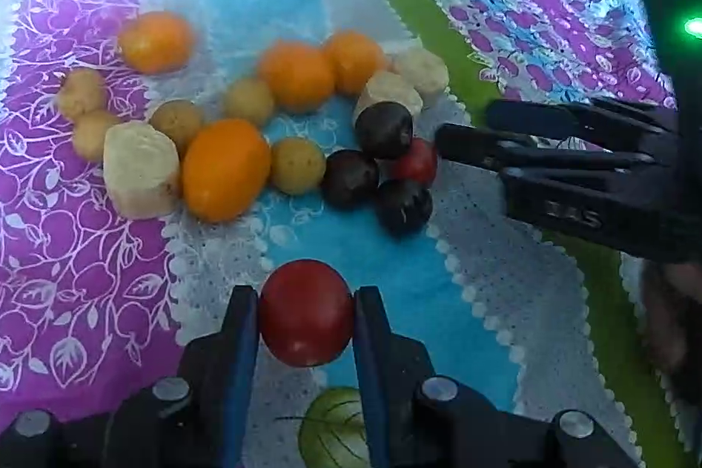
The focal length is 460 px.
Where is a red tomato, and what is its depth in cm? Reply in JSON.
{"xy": [307, 322], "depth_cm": 10.7}
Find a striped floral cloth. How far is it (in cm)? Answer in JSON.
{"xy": [24, 256], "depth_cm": 14.5}
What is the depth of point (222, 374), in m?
0.082
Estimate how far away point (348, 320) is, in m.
0.111
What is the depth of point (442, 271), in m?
0.186
